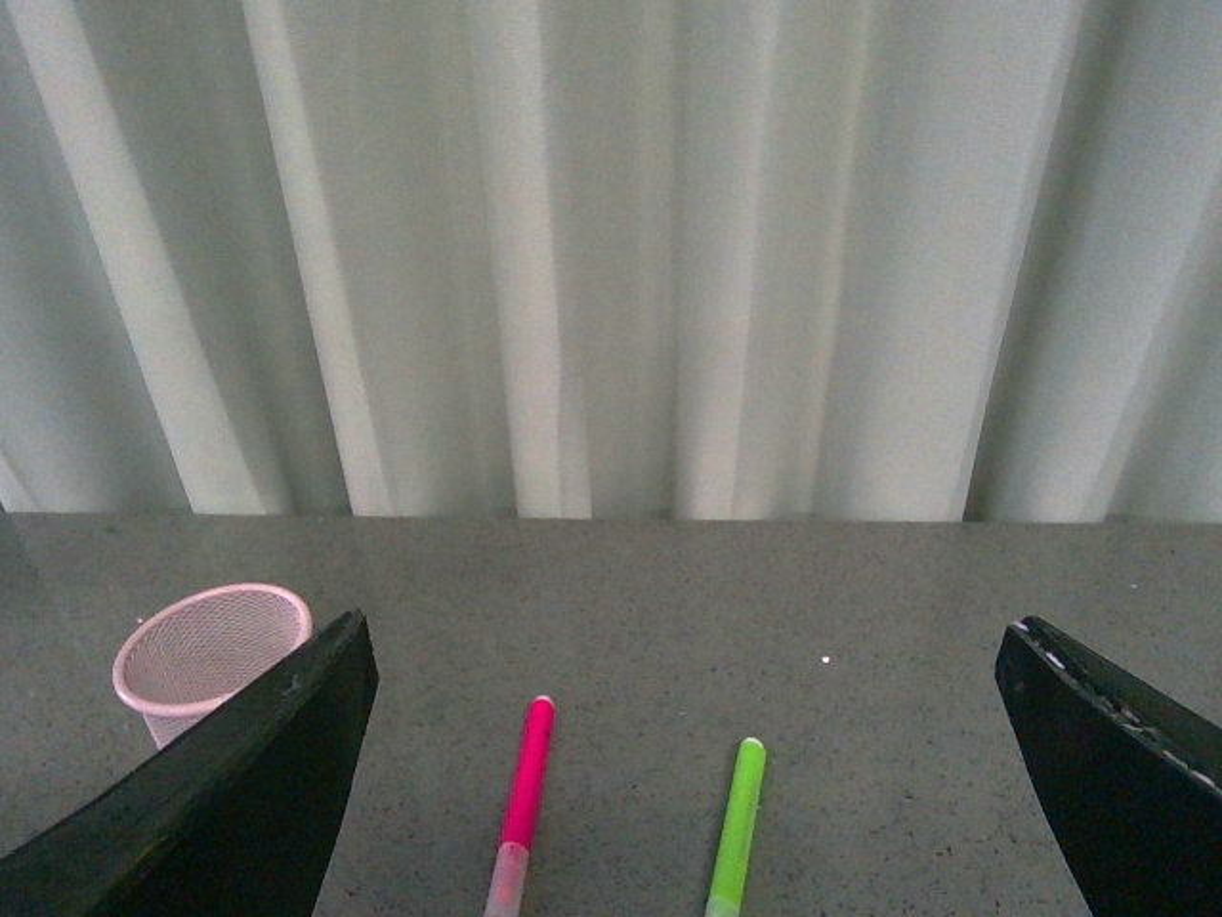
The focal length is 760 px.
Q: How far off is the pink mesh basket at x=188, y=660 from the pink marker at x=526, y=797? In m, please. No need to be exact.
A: roughly 0.20 metres
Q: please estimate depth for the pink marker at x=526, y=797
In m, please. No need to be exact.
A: roughly 0.40 metres
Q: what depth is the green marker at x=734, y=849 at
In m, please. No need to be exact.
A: roughly 0.37 metres
